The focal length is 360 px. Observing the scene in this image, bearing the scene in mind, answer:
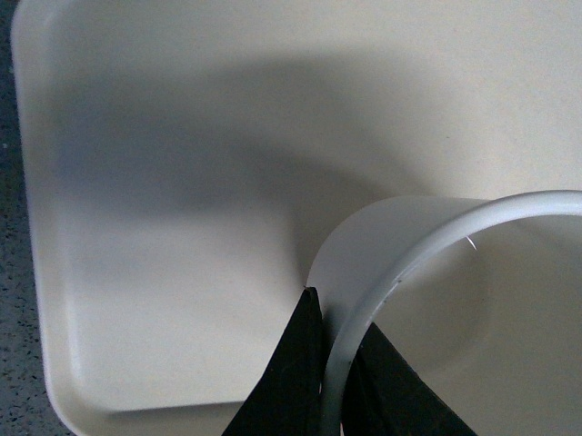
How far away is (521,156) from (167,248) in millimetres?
166

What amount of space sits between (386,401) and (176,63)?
159mm

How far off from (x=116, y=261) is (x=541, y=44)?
0.22m

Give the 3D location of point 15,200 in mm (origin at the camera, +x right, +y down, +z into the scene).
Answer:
(-122, -10, 159)

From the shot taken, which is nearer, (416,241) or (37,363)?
(416,241)

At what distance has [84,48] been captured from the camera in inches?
6.34

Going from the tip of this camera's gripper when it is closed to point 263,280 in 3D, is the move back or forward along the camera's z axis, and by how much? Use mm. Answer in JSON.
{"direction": "forward", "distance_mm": 60}

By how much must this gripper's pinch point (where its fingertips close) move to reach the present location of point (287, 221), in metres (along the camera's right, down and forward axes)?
(-0.010, -0.022, 0.061)

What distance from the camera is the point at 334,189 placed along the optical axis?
0.535ft

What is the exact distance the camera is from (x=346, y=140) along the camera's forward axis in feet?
0.54

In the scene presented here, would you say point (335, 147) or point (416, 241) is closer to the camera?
point (416, 241)

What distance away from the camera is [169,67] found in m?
0.16

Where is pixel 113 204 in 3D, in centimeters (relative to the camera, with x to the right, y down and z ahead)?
(-7.9, -0.8, 16.0)

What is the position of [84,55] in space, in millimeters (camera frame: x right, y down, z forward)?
(-92, -75, 161)

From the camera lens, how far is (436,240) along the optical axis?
6.6 centimetres

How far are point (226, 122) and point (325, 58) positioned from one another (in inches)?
2.10

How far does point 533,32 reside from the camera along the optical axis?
0.17 metres

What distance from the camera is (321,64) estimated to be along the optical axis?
0.540ft

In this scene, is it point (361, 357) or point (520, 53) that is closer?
point (361, 357)

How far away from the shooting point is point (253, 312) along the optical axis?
161 millimetres

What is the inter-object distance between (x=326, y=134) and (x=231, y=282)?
0.08 meters

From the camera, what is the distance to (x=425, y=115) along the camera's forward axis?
16.5 centimetres

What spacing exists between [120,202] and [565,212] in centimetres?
15.8

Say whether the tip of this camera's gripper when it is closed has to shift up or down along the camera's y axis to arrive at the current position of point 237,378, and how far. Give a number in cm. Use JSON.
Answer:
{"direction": "down", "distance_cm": 4.7}

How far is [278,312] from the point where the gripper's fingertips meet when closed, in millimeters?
64
